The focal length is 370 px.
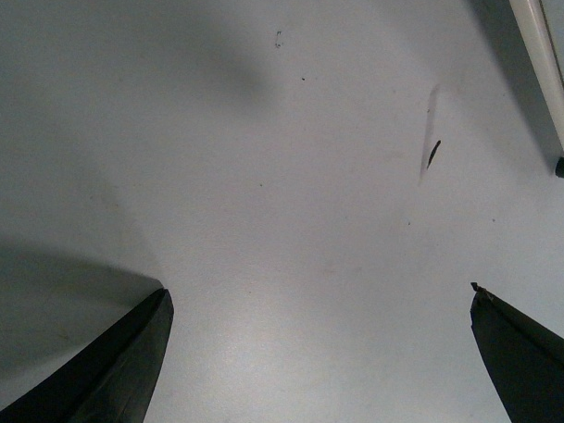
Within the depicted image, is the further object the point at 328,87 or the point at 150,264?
the point at 328,87

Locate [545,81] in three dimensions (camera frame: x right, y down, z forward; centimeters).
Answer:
(10.8, -5.3, 15.0)

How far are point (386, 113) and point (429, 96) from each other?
28mm

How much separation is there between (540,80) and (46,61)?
0.173 meters

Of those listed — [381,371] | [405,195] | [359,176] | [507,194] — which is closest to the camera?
[359,176]

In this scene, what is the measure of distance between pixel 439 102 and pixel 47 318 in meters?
0.155

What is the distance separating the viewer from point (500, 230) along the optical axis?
0.797 feet

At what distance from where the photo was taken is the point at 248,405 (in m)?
0.130

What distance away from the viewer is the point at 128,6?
2.94 inches

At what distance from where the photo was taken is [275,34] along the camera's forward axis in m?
0.097

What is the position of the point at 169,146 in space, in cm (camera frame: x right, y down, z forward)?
(-2.7, -1.6, 8.8)

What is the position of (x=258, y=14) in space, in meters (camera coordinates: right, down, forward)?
(-0.006, -0.050, 0.093)

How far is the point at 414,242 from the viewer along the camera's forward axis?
17.3 centimetres

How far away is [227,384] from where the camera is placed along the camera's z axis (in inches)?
4.77

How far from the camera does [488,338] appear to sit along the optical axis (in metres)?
0.092

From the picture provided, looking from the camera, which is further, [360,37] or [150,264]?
[360,37]

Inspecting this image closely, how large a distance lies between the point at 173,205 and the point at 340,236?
0.067m

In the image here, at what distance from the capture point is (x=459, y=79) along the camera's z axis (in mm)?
160

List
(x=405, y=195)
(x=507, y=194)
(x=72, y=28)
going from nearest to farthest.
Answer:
(x=72, y=28), (x=405, y=195), (x=507, y=194)

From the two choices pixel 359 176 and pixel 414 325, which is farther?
pixel 414 325

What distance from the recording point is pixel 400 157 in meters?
0.147

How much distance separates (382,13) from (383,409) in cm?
19.4
